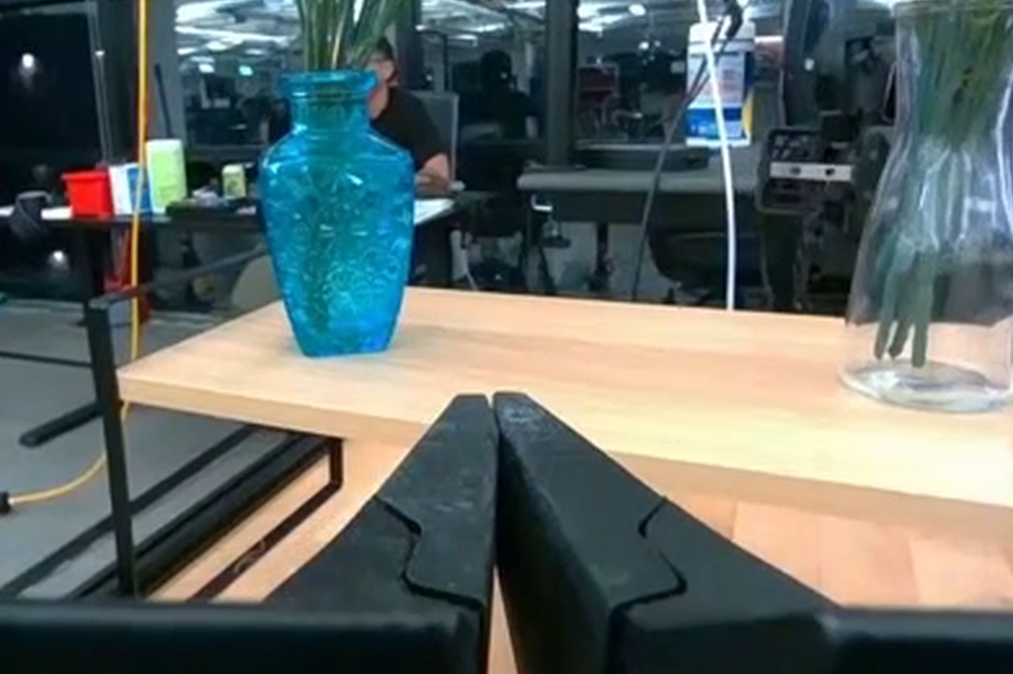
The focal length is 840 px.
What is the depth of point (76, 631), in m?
0.04
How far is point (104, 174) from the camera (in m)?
2.51
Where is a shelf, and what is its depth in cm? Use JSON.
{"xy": [691, 411], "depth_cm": 31.1}
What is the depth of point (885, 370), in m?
0.31
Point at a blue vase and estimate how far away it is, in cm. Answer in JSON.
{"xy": [339, 207], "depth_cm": 37.0}
